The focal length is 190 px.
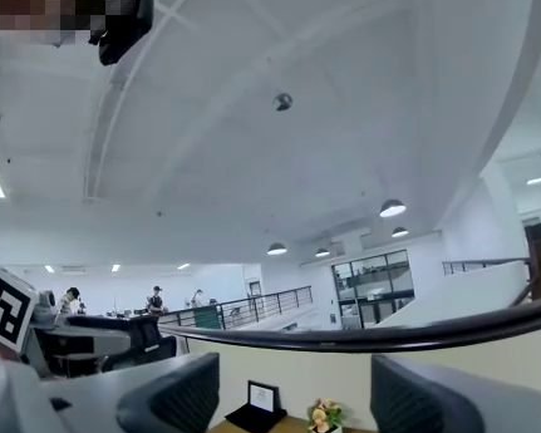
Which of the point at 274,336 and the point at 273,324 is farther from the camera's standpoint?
the point at 273,324

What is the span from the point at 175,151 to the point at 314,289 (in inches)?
231.59

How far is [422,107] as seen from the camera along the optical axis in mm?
2288

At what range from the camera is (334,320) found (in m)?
5.621

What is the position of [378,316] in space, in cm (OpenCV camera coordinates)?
(349.7, 314.5, 493.4)

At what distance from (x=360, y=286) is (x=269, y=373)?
20.104 feet

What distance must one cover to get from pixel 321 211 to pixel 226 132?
10.305 ft

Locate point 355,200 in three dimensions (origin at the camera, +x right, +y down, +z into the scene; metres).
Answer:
(2.124, -0.471, 4.549)

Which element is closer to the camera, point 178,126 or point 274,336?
point 274,336

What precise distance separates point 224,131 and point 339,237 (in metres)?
4.836

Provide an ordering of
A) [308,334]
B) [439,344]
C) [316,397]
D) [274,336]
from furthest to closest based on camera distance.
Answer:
[274,336], [308,334], [316,397], [439,344]

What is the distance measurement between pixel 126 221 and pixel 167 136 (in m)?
2.143

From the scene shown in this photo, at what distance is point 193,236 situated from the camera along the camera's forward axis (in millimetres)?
4609

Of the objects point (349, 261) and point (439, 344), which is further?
point (349, 261)

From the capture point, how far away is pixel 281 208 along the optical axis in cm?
474.7

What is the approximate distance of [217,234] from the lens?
4.942 meters

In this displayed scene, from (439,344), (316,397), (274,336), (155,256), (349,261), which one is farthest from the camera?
(349,261)

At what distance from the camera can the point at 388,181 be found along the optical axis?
12.741 ft

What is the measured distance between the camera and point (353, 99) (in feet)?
7.874

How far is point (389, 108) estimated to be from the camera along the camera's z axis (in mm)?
2444

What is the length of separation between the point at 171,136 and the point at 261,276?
470.2 centimetres

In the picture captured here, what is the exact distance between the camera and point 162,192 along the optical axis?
3.711 metres

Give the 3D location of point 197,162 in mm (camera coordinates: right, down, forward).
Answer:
(-1227, -936, 3220)
